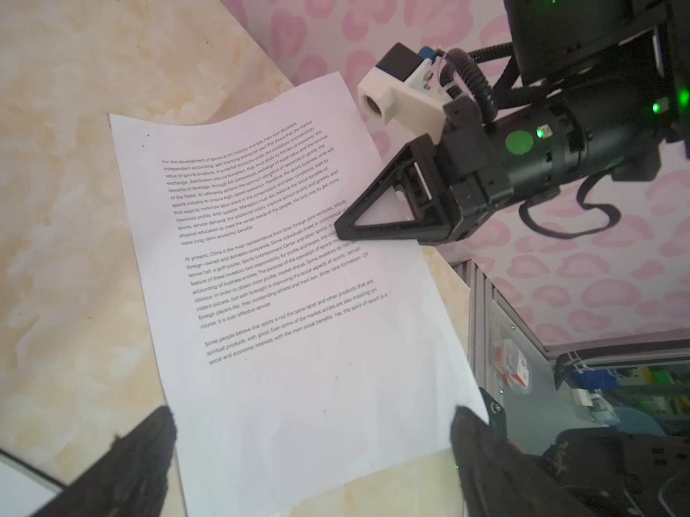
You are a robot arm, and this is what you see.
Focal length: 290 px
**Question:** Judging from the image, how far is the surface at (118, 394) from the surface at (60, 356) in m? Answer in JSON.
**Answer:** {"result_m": 0.039}

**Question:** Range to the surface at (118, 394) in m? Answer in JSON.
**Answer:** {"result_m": 0.161}

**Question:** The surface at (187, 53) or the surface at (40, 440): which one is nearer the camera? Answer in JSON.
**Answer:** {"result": "surface at (40, 440)"}

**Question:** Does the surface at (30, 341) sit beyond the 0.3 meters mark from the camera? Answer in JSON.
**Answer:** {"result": false}

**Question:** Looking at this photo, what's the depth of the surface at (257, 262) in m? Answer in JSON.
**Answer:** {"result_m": 0.241}

